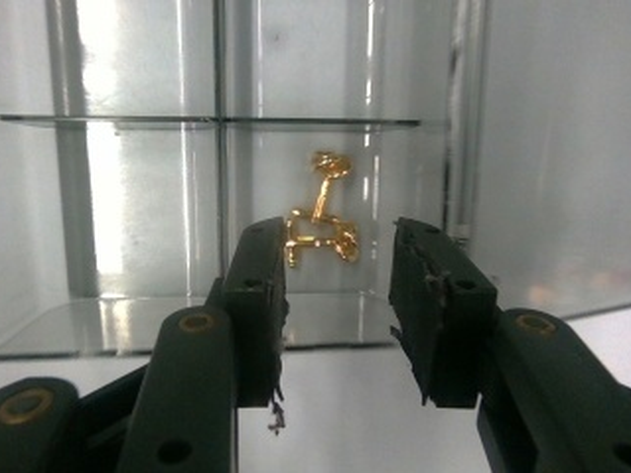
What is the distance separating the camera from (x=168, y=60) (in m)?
0.138

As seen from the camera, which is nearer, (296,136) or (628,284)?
(296,136)

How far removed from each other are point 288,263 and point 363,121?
0.057m

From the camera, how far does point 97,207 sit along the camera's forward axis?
0.143m

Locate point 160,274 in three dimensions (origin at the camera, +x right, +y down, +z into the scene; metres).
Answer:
(-0.055, 0.014, 0.150)

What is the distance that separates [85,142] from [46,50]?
31 millimetres

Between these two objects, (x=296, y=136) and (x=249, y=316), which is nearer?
(x=249, y=316)

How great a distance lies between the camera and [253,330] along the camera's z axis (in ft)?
0.241

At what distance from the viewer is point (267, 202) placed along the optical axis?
150 millimetres

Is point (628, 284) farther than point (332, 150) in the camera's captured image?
Yes

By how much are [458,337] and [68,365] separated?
141 millimetres

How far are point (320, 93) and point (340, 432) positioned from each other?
130 millimetres

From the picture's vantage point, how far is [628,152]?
16.7 centimetres

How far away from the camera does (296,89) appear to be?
0.476 feet

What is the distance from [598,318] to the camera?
0.178 m

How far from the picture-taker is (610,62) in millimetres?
159

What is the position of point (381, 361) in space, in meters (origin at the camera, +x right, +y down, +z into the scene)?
(0.025, 0.049, 0.168)

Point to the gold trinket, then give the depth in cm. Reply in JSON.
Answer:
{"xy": [320, 209], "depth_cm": 15.1}
